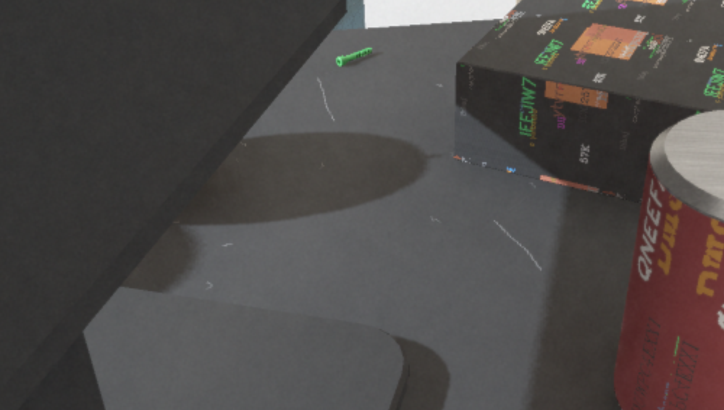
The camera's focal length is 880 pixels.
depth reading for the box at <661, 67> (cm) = 44.4
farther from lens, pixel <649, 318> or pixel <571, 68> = pixel <571, 68>
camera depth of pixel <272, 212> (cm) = 45.4
